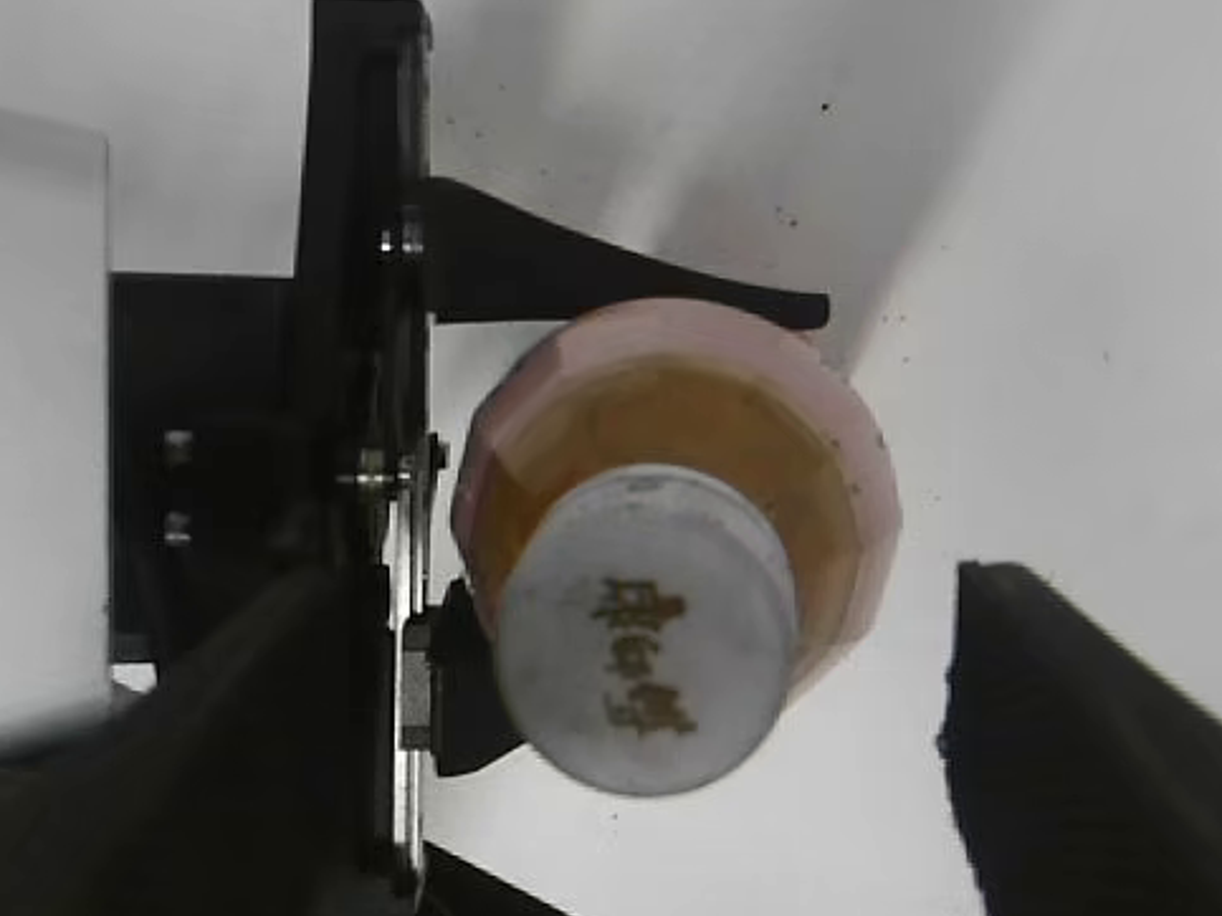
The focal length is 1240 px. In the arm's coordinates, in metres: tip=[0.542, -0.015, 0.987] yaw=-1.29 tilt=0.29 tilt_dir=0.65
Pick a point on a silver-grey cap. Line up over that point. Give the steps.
Silver-grey cap: at (646, 661)
Where the gripper would land: (653, 662)
Gap right in the image ≈ 0.000 m
Gap up in the image ≈ 0.004 m
Image right, in the arm's axes = (cos(yaw), sin(yaw)) = (cos(-1.29), sin(-1.29)) = (0.277, -0.961)
Image up, in the arm's axes = (-sin(yaw), cos(yaw)) = (0.961, 0.277)
Move = gap right * image right + gap up * image up = 0.000 * (0.277, -0.961) + 0.004 * (0.961, 0.277) = (0.004, 0.001) m
New position = tip + move = (0.542, -0.015) + (0.004, 0.001) = (0.546, -0.014) m
Distance to move = sqrt(0.004^2 + 0.001^2) = 0.004 m
Already lined up (within 0.02 m)? 0.004 < 0.02, so yes
